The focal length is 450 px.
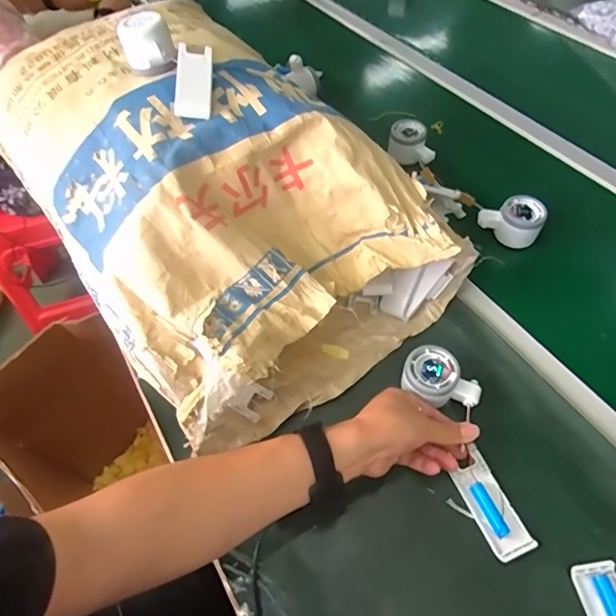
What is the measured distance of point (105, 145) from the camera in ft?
1.711

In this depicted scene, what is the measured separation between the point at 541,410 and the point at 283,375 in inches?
11.90

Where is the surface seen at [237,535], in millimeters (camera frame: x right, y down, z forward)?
(-59, 187, 379)

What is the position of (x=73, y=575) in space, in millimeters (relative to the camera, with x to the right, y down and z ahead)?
(-157, 179, 306)

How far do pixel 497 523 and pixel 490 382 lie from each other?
161 mm

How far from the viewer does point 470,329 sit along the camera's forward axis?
23.05 inches

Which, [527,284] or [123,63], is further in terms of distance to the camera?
[527,284]

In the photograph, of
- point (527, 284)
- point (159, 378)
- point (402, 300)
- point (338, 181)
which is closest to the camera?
point (159, 378)

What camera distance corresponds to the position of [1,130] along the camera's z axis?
0.712 m

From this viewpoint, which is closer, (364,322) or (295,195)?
(295,195)

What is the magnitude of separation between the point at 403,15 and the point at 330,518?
1353 mm

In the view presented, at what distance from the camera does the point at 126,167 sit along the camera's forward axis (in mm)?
488

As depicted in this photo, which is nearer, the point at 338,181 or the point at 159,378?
the point at 159,378

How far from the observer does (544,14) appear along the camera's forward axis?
1.098 metres

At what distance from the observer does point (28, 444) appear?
97.8cm

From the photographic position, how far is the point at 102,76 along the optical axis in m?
0.571

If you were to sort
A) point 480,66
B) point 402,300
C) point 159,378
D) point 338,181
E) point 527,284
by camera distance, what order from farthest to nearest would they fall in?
point 480,66 → point 527,284 → point 402,300 → point 338,181 → point 159,378

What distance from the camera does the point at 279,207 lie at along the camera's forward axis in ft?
1.734

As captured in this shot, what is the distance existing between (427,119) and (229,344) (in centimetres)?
75.1

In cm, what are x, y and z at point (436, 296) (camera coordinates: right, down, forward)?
(16.7, -1.6, 59.4)

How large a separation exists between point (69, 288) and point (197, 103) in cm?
129.4

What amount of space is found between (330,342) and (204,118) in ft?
1.024

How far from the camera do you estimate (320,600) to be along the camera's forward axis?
444 millimetres
